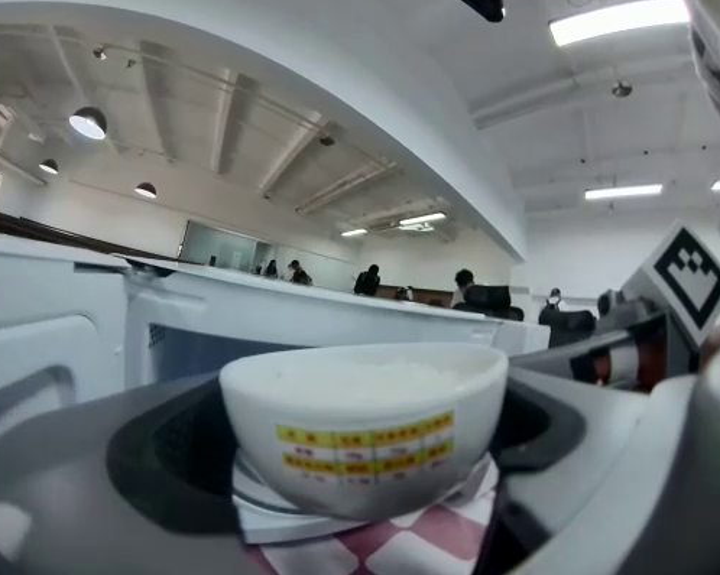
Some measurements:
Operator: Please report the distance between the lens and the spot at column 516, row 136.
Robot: 234.4 cm
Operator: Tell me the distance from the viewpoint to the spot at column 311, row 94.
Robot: 102.2 cm
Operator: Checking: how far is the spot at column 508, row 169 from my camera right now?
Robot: 307.9 cm
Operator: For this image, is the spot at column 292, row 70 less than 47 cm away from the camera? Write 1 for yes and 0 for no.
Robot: 0
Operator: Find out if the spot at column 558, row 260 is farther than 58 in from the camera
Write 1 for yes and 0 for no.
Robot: 1
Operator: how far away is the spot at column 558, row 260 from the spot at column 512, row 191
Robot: 188.6 cm
